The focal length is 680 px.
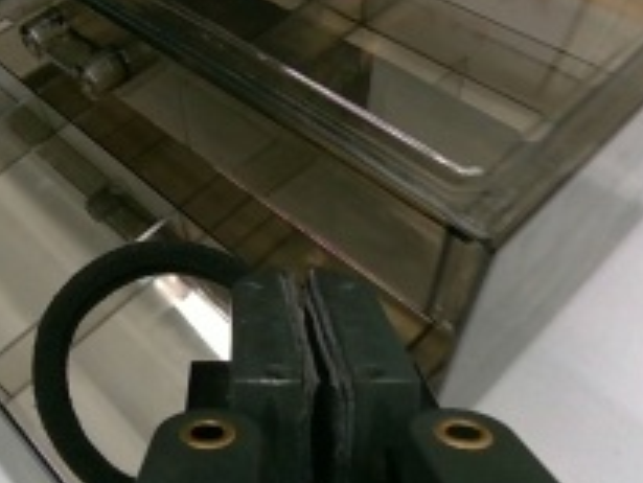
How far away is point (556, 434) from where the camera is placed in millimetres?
200

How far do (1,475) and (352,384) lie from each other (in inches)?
6.30

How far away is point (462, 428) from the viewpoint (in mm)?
73

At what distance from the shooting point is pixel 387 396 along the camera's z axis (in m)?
0.076

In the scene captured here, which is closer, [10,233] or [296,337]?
[296,337]

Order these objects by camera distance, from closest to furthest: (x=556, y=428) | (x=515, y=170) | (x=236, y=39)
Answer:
(x=515, y=170) → (x=236, y=39) → (x=556, y=428)

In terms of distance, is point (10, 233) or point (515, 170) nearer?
point (515, 170)

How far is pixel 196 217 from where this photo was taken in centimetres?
18.3

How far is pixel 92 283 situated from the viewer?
10.6 cm

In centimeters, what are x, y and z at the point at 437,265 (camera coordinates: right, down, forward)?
(2.0, 0.4, 12.1)

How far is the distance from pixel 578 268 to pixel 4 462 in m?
0.175

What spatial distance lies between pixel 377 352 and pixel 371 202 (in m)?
0.049

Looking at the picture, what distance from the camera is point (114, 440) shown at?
19.6 centimetres

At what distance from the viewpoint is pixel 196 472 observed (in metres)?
0.062

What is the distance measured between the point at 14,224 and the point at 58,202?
0.061 feet

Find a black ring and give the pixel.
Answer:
(98, 359)

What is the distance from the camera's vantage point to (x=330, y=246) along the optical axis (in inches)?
5.75

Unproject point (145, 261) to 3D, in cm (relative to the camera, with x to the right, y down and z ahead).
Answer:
(-2.8, 0.3, 10.8)
